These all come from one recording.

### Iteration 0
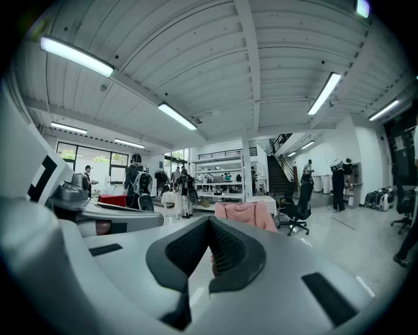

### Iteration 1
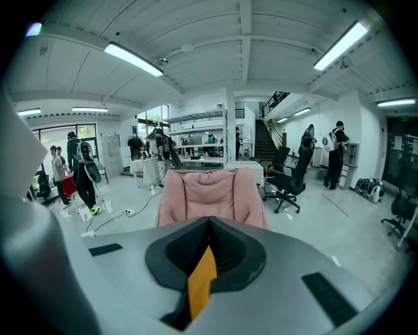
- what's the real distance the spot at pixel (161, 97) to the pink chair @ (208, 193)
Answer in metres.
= 3.74
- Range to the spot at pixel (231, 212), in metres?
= 0.63
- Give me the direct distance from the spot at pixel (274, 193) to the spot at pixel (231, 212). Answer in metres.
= 1.66
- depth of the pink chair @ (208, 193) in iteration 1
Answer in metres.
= 0.67
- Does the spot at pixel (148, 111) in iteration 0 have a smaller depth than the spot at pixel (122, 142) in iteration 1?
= Yes
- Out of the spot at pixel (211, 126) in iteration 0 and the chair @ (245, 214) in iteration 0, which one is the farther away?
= spot at pixel (211, 126) in iteration 0
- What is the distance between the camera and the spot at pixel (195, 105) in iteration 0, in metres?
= 2.07
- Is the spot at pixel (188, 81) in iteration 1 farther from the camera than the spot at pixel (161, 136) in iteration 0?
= No
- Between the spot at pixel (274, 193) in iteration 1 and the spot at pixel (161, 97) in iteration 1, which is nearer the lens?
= spot at pixel (274, 193) in iteration 1
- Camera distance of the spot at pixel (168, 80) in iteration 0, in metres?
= 1.32
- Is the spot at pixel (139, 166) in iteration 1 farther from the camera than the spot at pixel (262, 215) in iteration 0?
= Yes
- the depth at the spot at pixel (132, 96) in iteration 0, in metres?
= 1.45
